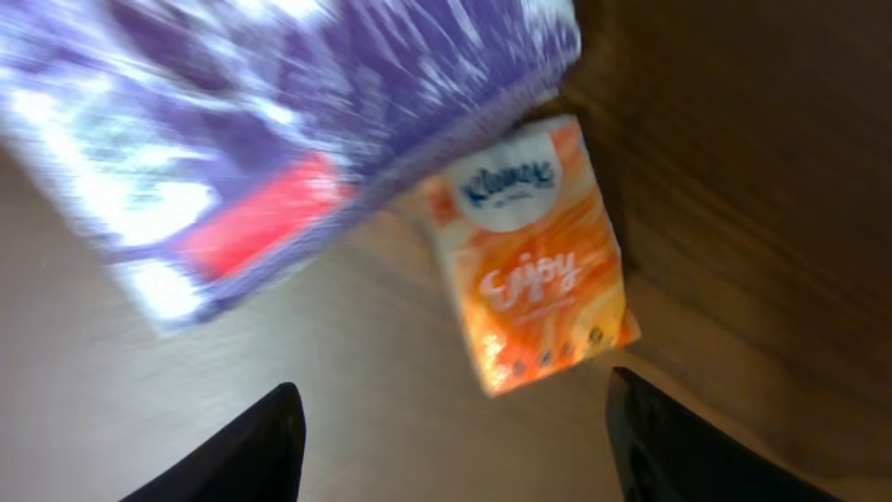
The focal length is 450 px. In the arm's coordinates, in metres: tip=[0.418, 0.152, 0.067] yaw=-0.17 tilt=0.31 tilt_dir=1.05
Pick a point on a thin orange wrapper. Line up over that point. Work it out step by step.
Thin orange wrapper: pixel (527, 246)
Where the gripper would land: (421, 319)
Error right in the picture ≈ 0.035 m
Error up in the picture ≈ 0.027 m
Picture right, in the arm's axes = (cos(yaw), sin(yaw)) = (cos(-0.17), sin(-0.17)) = (0.986, -0.169)
Picture up, in the arm's axes = (-sin(yaw), cos(yaw)) = (0.169, 0.986)
Move = error right * picture right + error up * picture up = 0.035 * (0.986, -0.169) + 0.027 * (0.169, 0.986) = (0.039, 0.021) m
Goal = tip + move = (0.418, 0.152) + (0.039, 0.021) = (0.457, 0.173) m
Distance to move = sqrt(0.039^2 + 0.021^2) = 0.044 m
Already lined up (within 0.02 m)? 0.044 >= 0.02, so no
